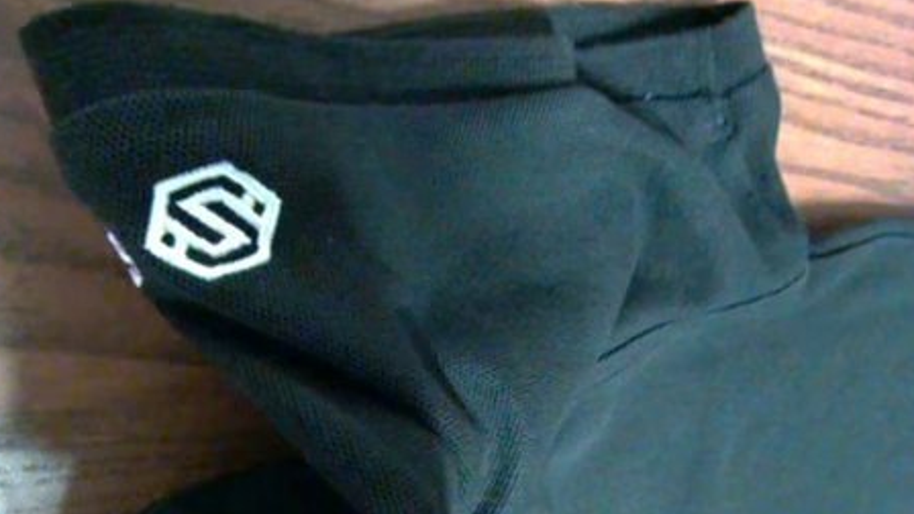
Q1. check: width of the small white hexagon logo < 1 cm?
A) Yes
B) No
A1. B

Q2. distance camera the garment at 737,419
A) 34.0 cm
B) 19.2 cm
A2. B

Q3. Looking at this photo, what's the depth of the small white hexagon logo?
A) 7.0 cm
B) 11.4 cm
A3. B

